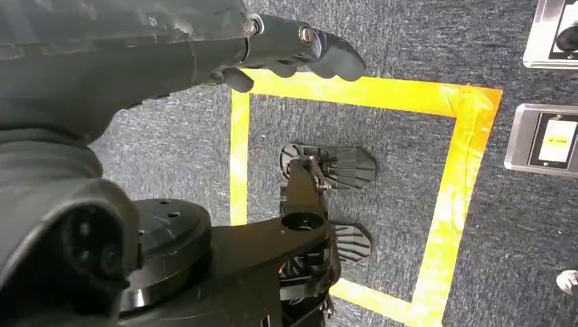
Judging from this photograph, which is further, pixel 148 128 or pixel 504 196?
pixel 148 128

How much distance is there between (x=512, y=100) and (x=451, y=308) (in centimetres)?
41.2

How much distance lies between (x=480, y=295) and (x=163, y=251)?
601 millimetres

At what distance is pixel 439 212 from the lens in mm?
551

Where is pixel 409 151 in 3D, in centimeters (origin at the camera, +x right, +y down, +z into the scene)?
(21.9, -2.5, 55.1)

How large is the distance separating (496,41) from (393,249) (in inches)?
16.53

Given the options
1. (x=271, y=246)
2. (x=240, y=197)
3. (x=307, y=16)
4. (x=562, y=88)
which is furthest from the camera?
(x=240, y=197)

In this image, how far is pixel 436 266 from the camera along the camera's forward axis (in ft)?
1.89

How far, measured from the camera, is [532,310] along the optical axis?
20.27 inches

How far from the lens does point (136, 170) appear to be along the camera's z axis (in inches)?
38.00

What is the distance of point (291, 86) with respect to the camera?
2.066 ft

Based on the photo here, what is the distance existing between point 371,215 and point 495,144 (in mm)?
260

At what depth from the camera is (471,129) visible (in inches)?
19.52

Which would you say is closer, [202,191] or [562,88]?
[562,88]

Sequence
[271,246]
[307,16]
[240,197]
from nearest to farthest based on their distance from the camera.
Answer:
[271,246] < [307,16] < [240,197]

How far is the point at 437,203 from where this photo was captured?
0.55m

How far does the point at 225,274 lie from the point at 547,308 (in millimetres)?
599

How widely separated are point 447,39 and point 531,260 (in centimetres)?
40.5

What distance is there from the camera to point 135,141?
93.2 cm

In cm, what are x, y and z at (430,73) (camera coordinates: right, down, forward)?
(23.7, -15.8, 50.3)

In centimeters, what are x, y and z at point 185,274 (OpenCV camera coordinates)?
(-7.4, 7.4, 19.7)

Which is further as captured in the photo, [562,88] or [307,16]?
[307,16]

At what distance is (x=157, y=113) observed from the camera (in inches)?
33.58
